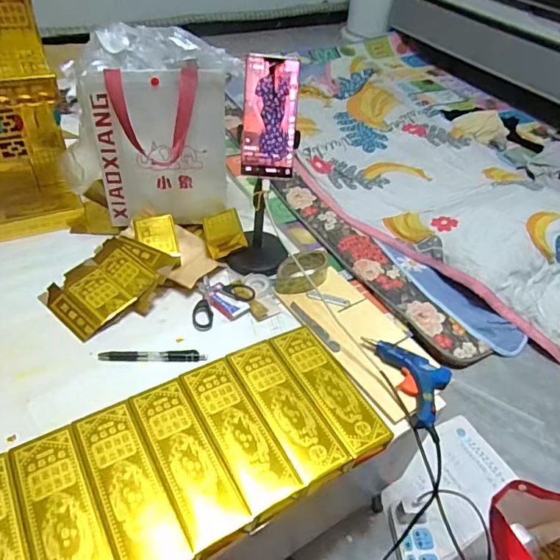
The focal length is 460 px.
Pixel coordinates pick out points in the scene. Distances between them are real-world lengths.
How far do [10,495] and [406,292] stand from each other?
100.4 centimetres

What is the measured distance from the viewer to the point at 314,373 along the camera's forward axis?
0.607m

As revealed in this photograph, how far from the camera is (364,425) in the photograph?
0.562 m

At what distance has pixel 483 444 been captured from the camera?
996 millimetres

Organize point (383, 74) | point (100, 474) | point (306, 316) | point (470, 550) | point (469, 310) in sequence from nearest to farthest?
1. point (100, 474)
2. point (306, 316)
3. point (470, 550)
4. point (469, 310)
5. point (383, 74)

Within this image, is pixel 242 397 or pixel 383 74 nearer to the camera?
pixel 242 397

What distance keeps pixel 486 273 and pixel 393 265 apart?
0.242 metres

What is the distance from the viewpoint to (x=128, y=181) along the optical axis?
2.493ft

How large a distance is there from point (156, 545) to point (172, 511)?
3.3 centimetres

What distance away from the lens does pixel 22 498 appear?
1.547 feet

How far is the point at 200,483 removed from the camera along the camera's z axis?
495mm

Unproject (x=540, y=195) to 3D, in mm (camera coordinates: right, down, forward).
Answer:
(738, -238, 1309)

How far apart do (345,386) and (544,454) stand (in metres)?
0.663

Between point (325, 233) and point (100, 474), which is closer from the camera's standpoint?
point (100, 474)

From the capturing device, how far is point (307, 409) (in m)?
0.567

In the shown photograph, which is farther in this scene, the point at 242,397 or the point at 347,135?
the point at 347,135

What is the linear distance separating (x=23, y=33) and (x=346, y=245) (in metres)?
0.926

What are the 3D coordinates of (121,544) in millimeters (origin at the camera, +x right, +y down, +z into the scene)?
(-154, 257, 448)

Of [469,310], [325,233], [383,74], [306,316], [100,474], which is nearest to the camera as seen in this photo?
[100,474]

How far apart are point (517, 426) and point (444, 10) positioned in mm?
2050

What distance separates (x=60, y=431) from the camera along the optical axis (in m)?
0.529

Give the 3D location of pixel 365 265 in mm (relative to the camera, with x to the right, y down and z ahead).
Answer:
(240, -40, 1297)

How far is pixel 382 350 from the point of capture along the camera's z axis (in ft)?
2.182
